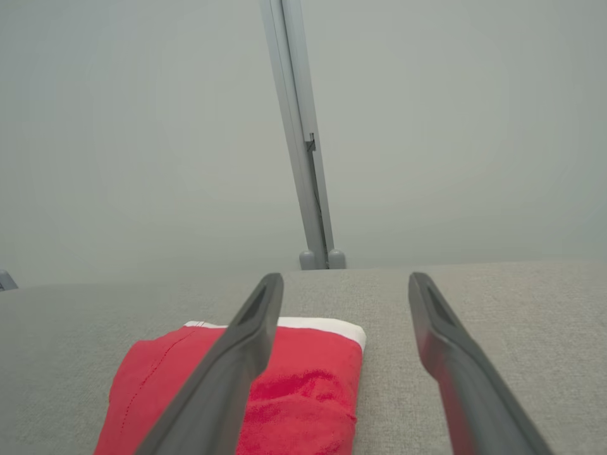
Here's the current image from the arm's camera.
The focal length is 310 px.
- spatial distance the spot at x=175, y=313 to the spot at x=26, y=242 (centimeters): 82
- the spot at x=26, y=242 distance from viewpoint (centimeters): 91
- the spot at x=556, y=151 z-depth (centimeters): 53
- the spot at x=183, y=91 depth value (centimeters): 66
